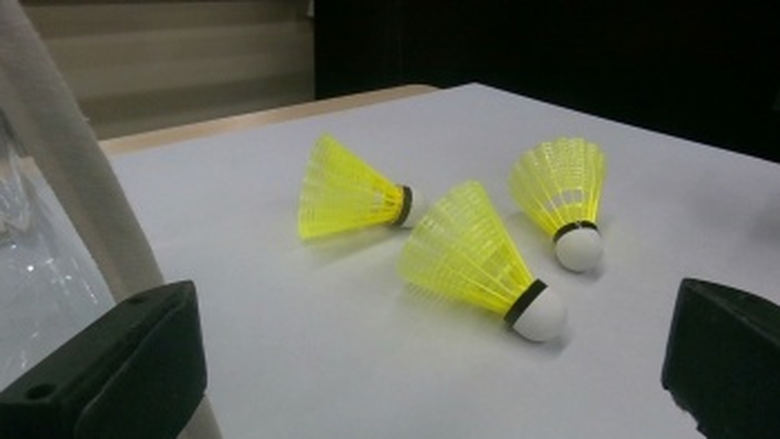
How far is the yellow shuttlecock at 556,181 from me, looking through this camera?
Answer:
11.8 inches
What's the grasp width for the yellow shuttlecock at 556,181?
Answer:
2.0 inches
